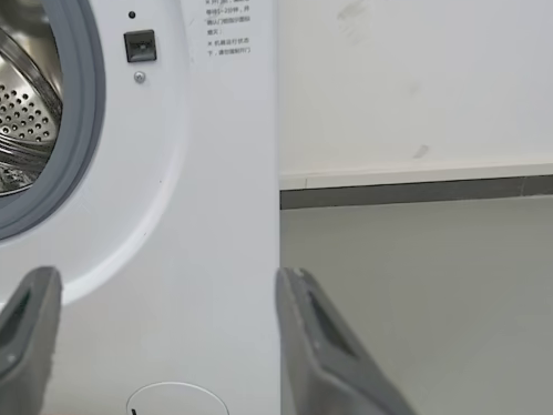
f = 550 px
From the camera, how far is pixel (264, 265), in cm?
Close to 48.3 centimetres.

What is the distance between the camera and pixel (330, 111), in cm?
The camera is 105.3 centimetres from pixel (330, 111).

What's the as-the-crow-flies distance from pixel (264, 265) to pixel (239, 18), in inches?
It comes to 8.1 inches.

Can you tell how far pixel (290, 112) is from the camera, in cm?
104.9 centimetres, roughly.

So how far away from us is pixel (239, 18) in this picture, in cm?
I'd say 37.9 centimetres.

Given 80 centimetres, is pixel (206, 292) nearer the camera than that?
yes

